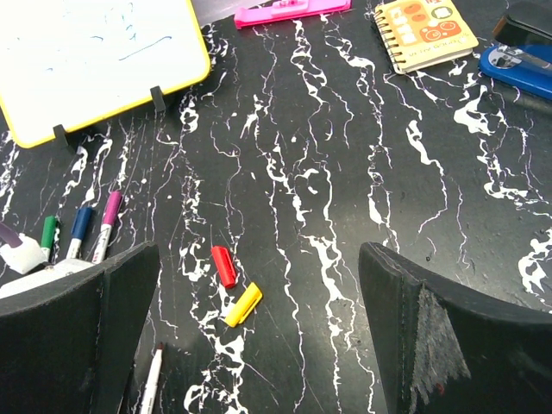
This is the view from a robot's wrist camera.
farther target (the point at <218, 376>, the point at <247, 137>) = The point at <247, 137>.
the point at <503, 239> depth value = 267 mm.
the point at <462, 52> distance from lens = 344 mm.
